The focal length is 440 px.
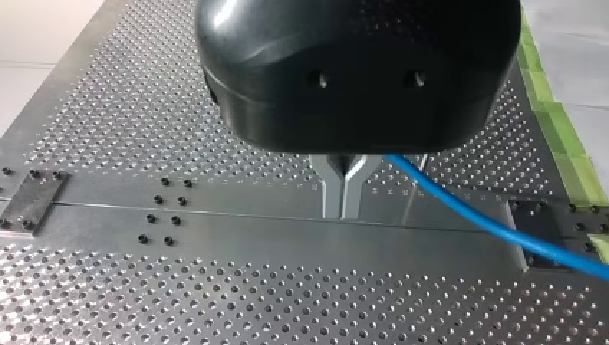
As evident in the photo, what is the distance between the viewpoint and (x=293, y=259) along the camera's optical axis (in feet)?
1.656

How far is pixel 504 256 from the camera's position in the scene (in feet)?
1.687

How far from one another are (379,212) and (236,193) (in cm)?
18.7

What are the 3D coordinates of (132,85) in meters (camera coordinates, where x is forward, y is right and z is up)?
(0.708, -0.285, 0.163)

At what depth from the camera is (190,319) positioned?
457 mm

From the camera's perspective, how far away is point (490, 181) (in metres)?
0.589

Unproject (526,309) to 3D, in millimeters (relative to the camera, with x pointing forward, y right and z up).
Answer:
(472, 234, -133)

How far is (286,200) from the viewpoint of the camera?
561 millimetres

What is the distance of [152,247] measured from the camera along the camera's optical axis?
511mm

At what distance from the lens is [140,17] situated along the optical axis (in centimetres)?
84.3

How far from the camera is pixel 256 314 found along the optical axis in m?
0.461

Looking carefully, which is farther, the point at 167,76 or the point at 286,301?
the point at 167,76

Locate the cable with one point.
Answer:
(496,229)

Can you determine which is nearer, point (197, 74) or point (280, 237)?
point (280, 237)

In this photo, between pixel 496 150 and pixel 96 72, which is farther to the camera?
pixel 96 72

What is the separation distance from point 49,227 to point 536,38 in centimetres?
86.7

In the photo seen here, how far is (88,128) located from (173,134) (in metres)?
0.125

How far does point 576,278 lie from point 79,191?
0.609 m
